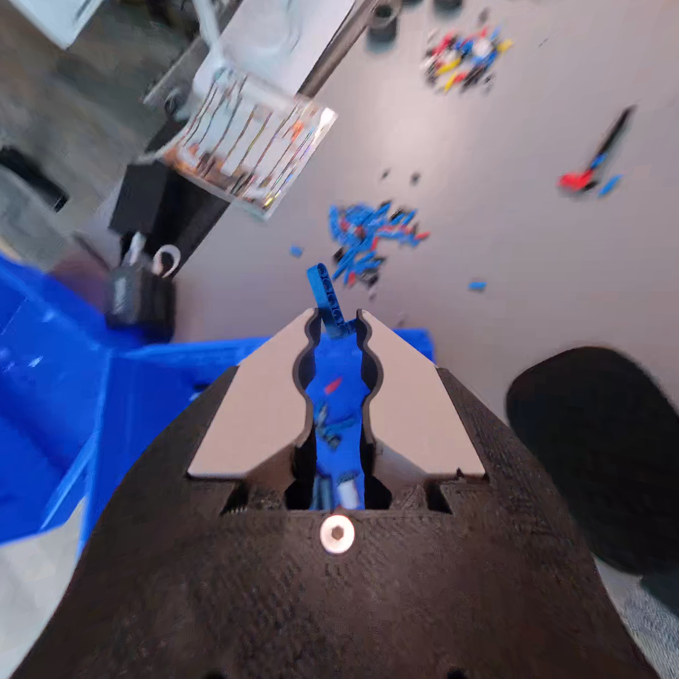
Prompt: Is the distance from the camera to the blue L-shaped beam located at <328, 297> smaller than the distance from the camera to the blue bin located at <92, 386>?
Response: Yes

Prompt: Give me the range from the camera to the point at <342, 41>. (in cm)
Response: About 39.0 centimeters

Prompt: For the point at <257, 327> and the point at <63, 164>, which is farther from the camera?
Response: The point at <63, 164>

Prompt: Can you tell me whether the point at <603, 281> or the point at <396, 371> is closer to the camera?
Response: The point at <396, 371>

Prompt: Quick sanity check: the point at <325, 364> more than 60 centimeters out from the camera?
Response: No

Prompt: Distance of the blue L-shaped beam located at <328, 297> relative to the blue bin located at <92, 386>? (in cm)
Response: About 40.0 centimeters

